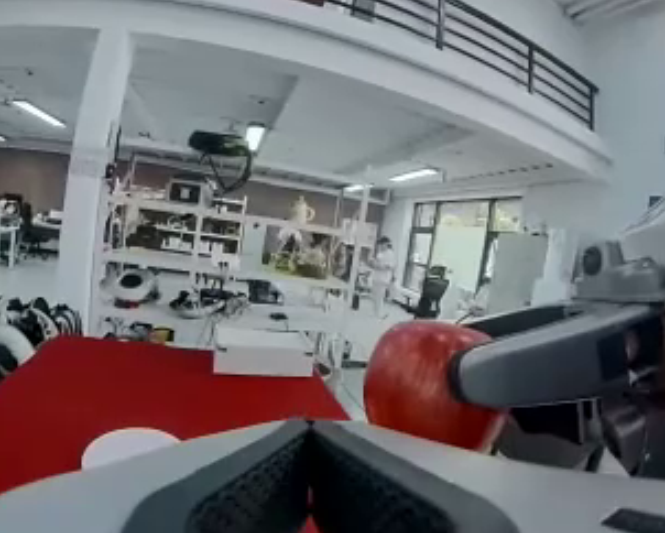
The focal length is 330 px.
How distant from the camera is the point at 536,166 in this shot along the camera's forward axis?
14.630ft

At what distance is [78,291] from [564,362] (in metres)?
2.67

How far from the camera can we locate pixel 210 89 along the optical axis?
346.5cm

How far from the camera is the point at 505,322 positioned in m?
0.21

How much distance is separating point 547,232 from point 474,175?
1.83 metres

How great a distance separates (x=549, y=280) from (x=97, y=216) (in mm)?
4785

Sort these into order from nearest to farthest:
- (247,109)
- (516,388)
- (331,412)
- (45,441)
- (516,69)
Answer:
1. (516,388)
2. (45,441)
3. (331,412)
4. (516,69)
5. (247,109)

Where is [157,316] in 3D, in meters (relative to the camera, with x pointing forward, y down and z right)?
(2.201, 0.367, -1.260)

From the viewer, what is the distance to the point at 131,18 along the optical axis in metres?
1.80

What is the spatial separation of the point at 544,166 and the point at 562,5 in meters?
2.42

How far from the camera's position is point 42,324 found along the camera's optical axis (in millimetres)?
1574

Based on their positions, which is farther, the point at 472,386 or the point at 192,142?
the point at 192,142

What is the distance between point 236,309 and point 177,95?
298.7cm

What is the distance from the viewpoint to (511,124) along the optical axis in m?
2.95

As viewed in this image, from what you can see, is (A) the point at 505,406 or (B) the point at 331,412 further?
(B) the point at 331,412

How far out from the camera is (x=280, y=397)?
2.302ft

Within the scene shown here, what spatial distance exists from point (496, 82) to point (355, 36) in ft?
4.84

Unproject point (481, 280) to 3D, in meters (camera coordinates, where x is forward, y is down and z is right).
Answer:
(5.684, 0.261, 2.642)

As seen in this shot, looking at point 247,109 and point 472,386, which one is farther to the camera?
point 247,109

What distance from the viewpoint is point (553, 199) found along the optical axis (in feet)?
14.35

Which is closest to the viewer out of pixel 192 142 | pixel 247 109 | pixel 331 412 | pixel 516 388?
pixel 516 388

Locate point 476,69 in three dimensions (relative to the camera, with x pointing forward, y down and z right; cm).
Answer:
(266.7, -179.3, 134.6)

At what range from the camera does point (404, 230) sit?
6.26m
